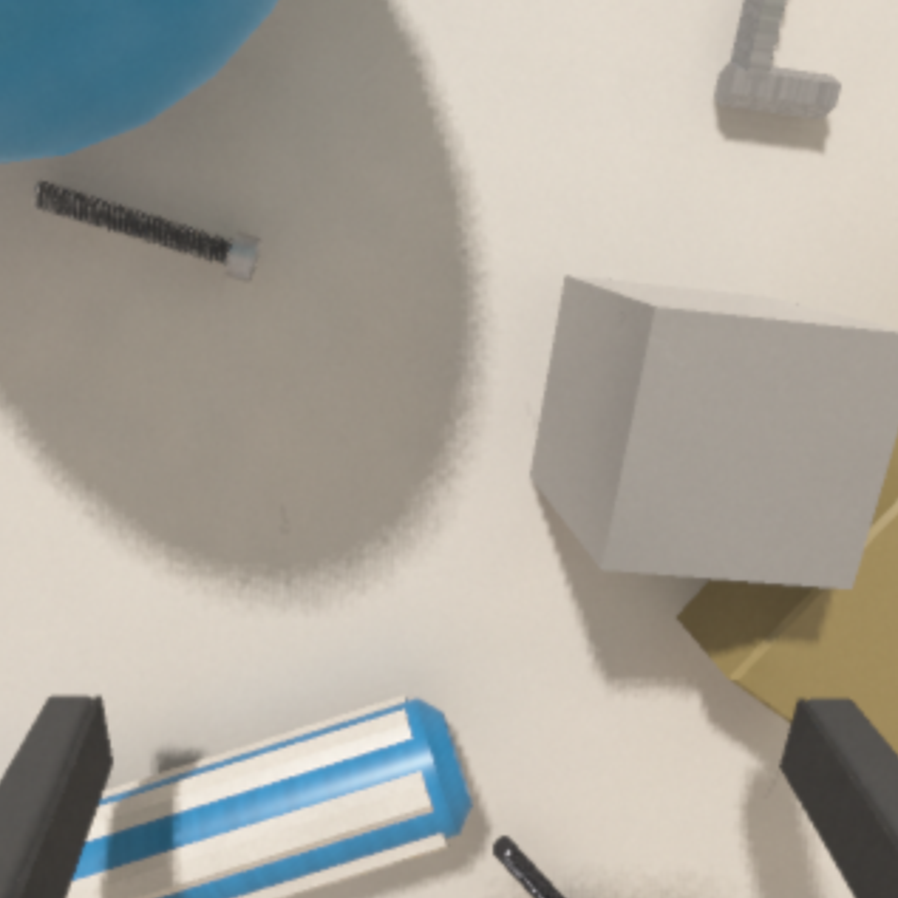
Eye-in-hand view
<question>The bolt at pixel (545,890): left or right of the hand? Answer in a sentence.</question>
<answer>In this image, the bolt at pixel (545,890) sits on the gripper's right.</answer>
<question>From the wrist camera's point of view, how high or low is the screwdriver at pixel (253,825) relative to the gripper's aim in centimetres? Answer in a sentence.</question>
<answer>In end-effector coordinates, the vertical delta from the gripper's pointing axis to the screwdriver at pixel (253,825) is 1.9 centimeters down.</answer>
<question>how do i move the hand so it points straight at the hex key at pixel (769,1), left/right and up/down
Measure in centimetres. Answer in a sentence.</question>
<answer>To point right at the hex key at pixel (769,1), I need to shift 4.0 centimeters to the right and 8.6 centimeters up.</answer>
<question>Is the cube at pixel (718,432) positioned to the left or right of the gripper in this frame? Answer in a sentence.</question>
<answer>The lateral correction needed for the cube at pixel (718,432) is to the right.</answer>
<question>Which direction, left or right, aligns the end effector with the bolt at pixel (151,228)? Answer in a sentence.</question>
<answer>The bolt at pixel (151,228) is positioned to the gripper's left.</answer>
